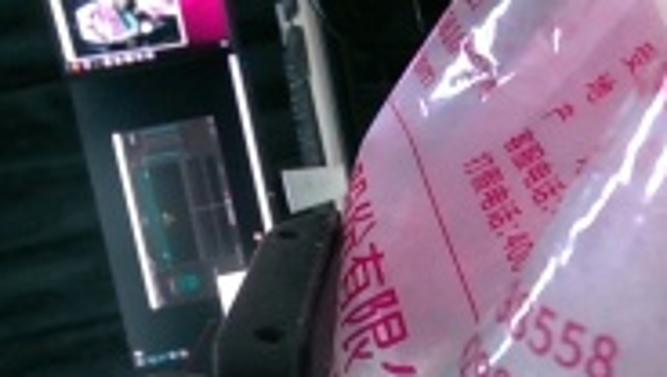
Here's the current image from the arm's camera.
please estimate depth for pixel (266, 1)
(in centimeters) 197.4 cm.
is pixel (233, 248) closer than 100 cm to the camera No.
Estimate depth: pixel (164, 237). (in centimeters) 199.3 cm.
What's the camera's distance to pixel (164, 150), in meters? 1.993 m.
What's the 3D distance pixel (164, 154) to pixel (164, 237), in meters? 0.204 m.
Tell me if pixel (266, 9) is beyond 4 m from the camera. No.
